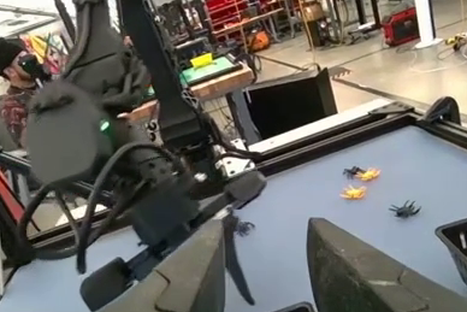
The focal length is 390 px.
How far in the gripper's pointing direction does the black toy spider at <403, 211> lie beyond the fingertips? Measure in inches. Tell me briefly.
Estimated 12.2 in.
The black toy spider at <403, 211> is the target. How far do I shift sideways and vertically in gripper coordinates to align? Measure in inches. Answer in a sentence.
Move the gripper 7.6 in to the right and 5.7 in down.
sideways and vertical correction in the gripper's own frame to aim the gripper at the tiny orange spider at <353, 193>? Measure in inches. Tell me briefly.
You'd move 6.2 in to the right and 6.1 in down.
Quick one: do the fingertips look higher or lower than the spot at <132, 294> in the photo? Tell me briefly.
The fingertips are higher in the photo.
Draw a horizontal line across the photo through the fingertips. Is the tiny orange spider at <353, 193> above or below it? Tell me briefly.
The tiny orange spider at <353, 193> appears above the fingertips in the photo.
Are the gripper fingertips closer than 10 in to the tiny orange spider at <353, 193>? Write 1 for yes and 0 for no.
0
